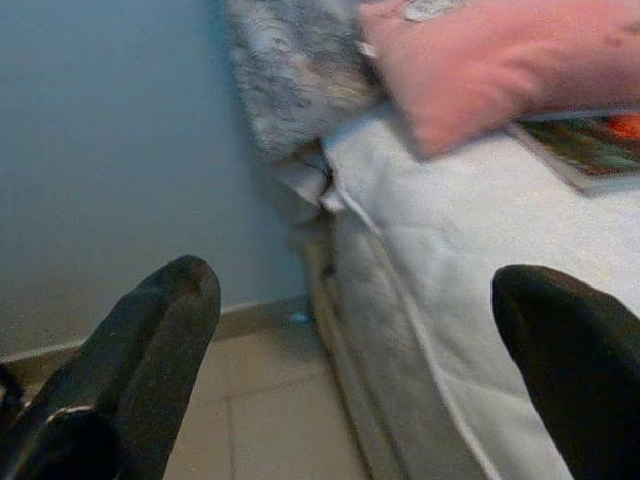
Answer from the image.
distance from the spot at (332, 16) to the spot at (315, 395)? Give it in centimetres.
76.3
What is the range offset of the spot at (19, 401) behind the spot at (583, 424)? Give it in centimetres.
92.6
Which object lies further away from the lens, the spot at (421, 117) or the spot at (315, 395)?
spot at (315, 395)
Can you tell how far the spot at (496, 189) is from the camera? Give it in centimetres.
42.4
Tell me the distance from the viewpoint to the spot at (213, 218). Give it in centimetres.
91.2
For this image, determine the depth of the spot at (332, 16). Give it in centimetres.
61.3
